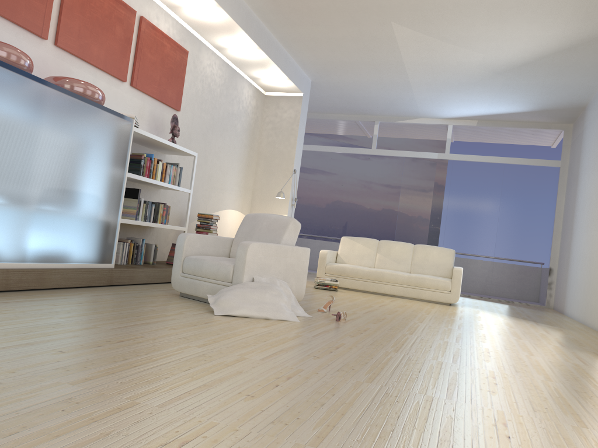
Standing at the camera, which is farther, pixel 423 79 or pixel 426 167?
pixel 426 167

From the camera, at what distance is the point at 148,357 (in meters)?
2.35

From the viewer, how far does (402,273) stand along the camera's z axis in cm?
778

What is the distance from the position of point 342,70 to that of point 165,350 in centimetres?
703

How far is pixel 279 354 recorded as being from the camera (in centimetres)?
277

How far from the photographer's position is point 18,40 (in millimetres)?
4343

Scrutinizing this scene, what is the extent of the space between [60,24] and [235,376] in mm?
3967

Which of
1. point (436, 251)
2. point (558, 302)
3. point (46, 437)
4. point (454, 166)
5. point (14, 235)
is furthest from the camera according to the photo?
point (454, 166)

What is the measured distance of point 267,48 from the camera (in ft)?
24.3

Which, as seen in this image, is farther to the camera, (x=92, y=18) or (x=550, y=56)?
(x=550, y=56)

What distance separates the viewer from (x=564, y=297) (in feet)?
29.1

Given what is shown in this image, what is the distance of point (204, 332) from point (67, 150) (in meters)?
2.02

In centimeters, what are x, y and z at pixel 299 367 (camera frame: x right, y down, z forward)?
(0, 70, 253)

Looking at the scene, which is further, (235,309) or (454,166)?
(454,166)

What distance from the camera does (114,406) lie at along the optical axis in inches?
65.6

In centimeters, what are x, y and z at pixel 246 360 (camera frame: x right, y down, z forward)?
(-26, 67, 254)

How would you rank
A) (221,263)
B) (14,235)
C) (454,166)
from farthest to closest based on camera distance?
(454,166) → (221,263) → (14,235)

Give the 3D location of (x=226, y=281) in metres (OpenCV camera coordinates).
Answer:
(-0.60, 0.48, 4.29)

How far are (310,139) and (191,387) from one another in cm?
1443

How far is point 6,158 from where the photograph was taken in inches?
140

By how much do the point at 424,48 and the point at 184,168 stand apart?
3.77m

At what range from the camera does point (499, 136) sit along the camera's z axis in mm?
11254

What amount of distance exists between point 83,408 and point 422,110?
9.73 meters
